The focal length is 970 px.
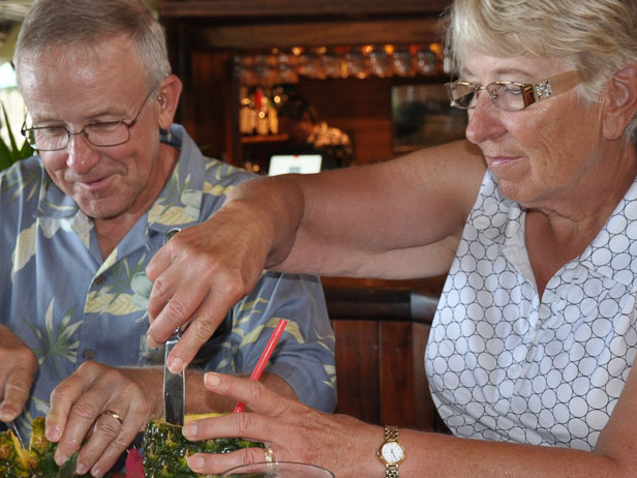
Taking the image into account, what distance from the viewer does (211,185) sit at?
5.95 feet

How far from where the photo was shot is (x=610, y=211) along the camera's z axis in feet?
4.92

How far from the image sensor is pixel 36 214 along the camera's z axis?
184 cm

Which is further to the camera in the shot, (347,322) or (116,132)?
(347,322)

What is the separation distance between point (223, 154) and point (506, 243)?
15.5 ft

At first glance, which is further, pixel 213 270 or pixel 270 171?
pixel 270 171

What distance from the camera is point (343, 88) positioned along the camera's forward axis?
320 inches

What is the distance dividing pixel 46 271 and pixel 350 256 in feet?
1.85

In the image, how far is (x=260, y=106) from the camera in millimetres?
6827

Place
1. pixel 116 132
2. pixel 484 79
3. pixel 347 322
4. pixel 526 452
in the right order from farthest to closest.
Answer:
1. pixel 347 322
2. pixel 116 132
3. pixel 484 79
4. pixel 526 452

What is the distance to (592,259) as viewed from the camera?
145 centimetres

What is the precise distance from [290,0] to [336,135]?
2454 mm

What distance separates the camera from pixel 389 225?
1710mm

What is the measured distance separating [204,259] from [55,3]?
0.69 metres

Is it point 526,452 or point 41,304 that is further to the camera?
point 41,304

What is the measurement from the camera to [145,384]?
4.25 feet

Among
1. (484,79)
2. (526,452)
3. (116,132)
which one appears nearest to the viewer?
(526,452)

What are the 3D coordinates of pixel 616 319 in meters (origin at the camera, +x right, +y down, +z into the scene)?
(0.42, 0.11, 1.37)

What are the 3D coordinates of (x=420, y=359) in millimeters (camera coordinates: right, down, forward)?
(259, 306, 2455)

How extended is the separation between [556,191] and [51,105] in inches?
33.2

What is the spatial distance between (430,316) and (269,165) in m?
4.39

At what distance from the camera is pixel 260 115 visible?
692 cm

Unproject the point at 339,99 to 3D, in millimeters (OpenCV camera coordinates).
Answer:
(178, -1167, 8115)
